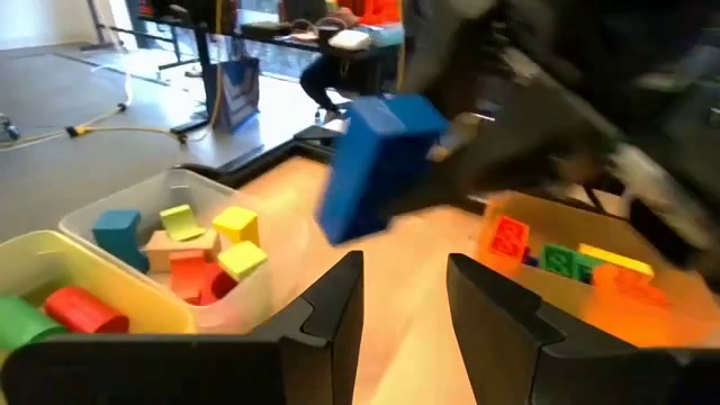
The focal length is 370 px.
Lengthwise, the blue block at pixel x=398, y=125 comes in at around 6 centimetres.
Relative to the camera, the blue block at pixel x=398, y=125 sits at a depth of 12 centimetres.
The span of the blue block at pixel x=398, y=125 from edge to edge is 3 centimetres.
